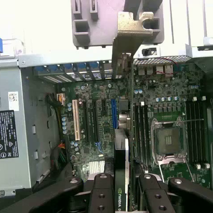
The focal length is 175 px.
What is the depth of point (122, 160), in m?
0.13
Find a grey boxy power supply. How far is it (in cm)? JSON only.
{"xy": [3, 133], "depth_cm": 23.2}
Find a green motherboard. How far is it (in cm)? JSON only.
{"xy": [101, 128], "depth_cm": 38.2}
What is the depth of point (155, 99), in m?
0.38
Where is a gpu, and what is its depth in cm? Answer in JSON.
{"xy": [125, 155], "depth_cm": 13.1}
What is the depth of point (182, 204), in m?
0.09
